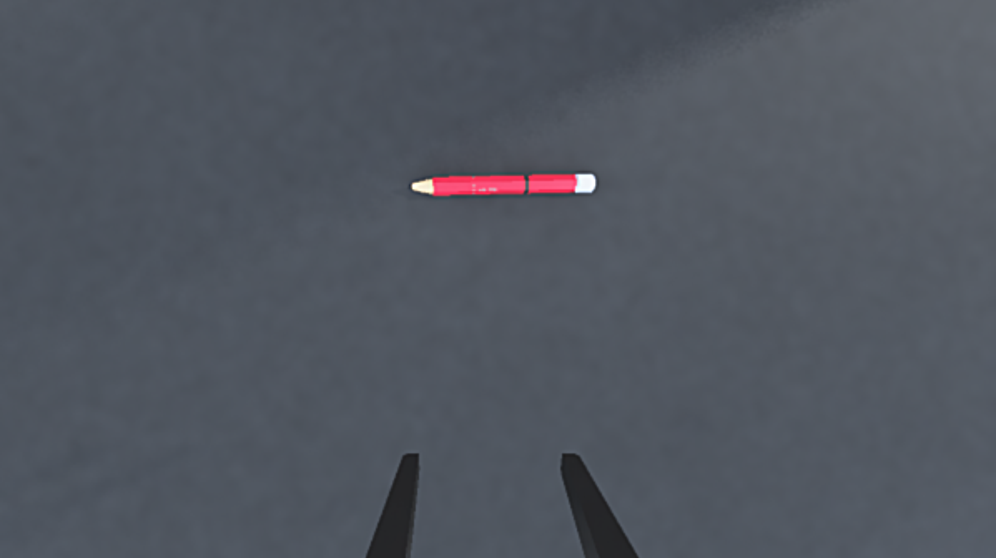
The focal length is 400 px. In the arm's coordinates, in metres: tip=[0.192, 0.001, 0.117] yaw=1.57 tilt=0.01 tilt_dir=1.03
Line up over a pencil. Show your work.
Pencil: pixel (507, 185)
Going straight down, the gripper lands at: (473, 307)
Gap right in the picture ~ 0.014 m
Gap up in the picture ~ 0.064 m
Picture right, in the arm's axes = (cos(yaw), sin(yaw)) = (cos(1.57), sin(1.57)) = (0.001, 1.000)
Picture up, in the arm's axes = (-sin(yaw), cos(yaw)) = (-1.000, 0.001)
Move = gap right * picture right + gap up * picture up = 0.014 * (0.001, 1.000) + 0.064 * (-1.000, 0.001) = (-0.064, 0.014) m
Goal = tip + move = (0.192, 0.001) + (-0.064, 0.014) = (0.128, 0.015) m
Distance to move = sqrt((-0.064)**2 + 0.014**2) = 0.066 m
Lined up already (within 0.02 m)? 0.066 >= 0.02, so no
